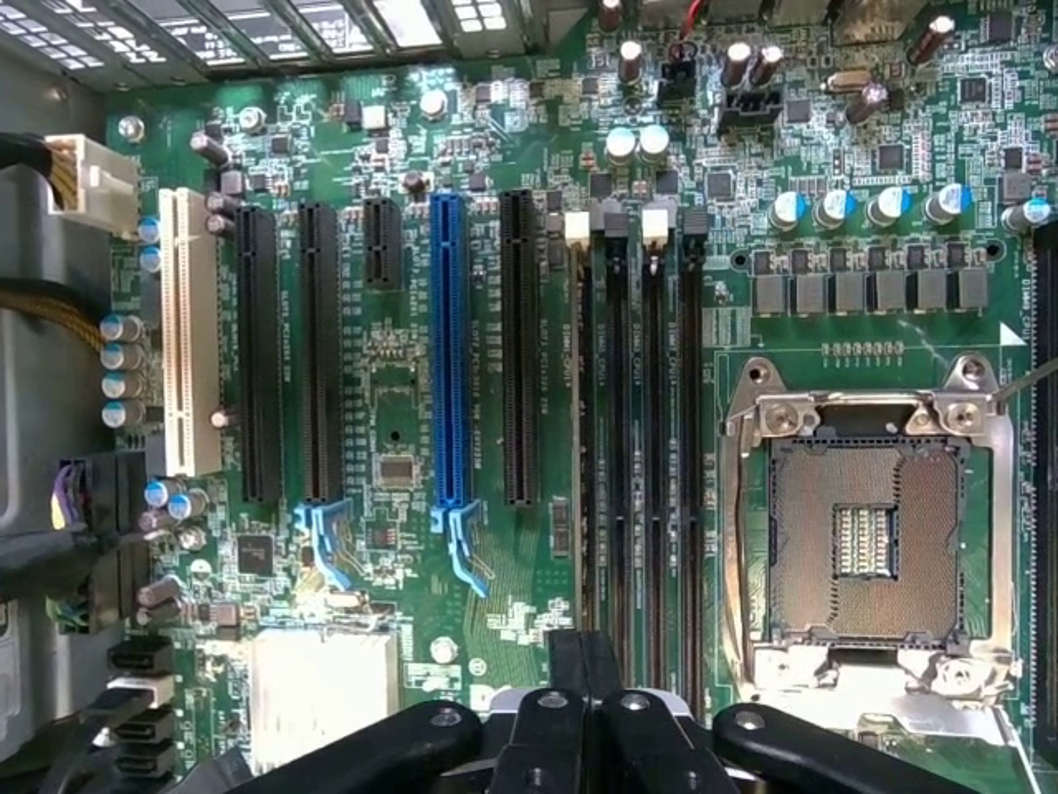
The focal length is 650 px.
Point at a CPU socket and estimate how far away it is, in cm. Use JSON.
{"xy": [868, 538], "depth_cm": 18.2}
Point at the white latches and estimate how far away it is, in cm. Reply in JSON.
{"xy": [577, 227], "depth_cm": 17.3}
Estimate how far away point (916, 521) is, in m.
0.18
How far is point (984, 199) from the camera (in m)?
0.18
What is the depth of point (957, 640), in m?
0.18
